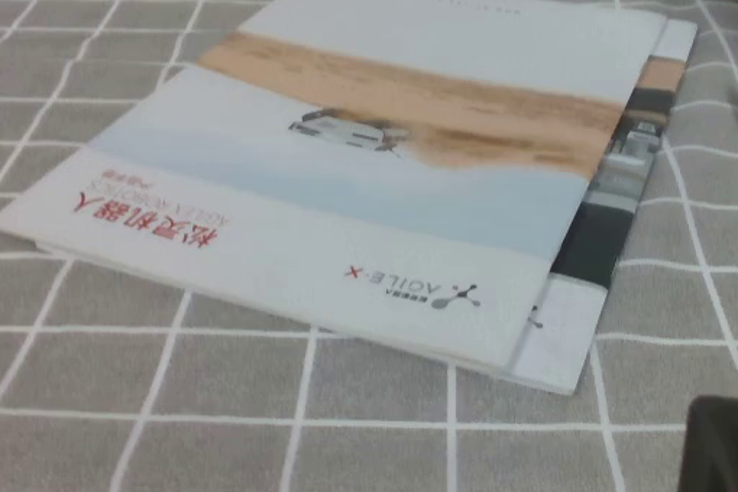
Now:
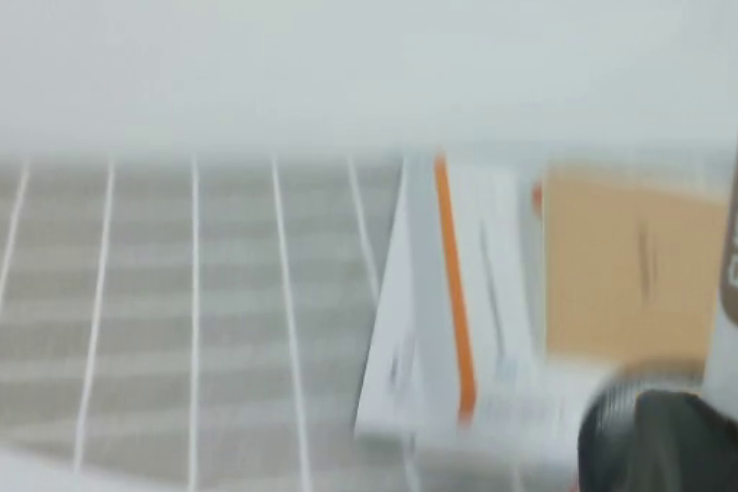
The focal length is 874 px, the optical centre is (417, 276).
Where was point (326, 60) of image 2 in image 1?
out of view
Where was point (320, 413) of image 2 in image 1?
out of view
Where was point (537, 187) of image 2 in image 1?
out of view
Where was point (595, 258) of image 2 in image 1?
out of view
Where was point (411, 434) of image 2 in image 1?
out of view
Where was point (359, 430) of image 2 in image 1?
out of view
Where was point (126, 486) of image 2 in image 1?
out of view
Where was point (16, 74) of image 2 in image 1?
out of view
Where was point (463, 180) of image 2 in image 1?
out of view
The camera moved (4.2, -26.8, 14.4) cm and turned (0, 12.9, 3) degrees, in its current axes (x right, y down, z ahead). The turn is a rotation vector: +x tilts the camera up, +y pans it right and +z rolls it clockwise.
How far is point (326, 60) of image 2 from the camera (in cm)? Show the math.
Same point in image 1: out of view, so can't triangulate
Depth by eye: about 54.8 cm
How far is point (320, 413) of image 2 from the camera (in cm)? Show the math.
Same point in image 1: out of view, so can't triangulate
Depth by eye: about 44.5 cm
